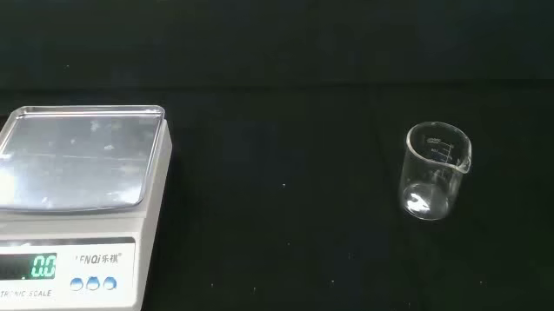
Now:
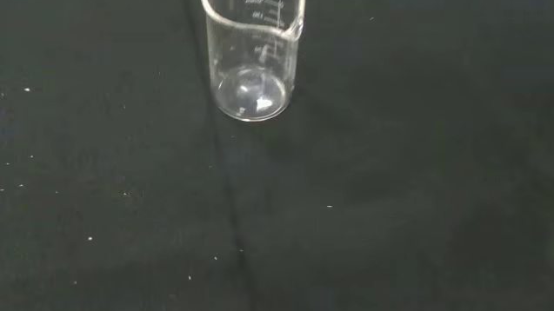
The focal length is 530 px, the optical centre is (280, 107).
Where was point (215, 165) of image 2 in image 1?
[402, 246]
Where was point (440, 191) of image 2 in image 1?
out of view
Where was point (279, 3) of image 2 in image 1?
[450, 145]
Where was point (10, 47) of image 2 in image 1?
[270, 154]
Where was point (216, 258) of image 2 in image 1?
[408, 304]
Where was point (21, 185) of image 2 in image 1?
[287, 242]
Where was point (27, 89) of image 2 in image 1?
[283, 183]
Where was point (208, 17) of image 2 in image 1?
[408, 152]
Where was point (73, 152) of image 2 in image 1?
[314, 226]
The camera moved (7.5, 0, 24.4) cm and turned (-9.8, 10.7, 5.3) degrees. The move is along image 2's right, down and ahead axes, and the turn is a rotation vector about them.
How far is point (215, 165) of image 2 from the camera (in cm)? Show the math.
Match in image 1: (402, 246)
Lens distortion: small
Without the rotation = (402, 246) rotated by (9.8, -10.7, -5.3) degrees = (306, 143)
Parallax in x = 306 - 215 = 91 px
Pixels from centre = 306 - 280 = 26 px
Depth = (focal length * move right - pixels from centre * move ahead) / parallax = (530 * 7.5 - 26 * 24.4) / 91 = (3975 - 634.4) / 91 = 3340.6 / 91 = 36.7 cm
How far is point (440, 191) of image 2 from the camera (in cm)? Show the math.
Match in image 1: out of view, so can't triangulate
Depth by eye ≈ 37.4 cm
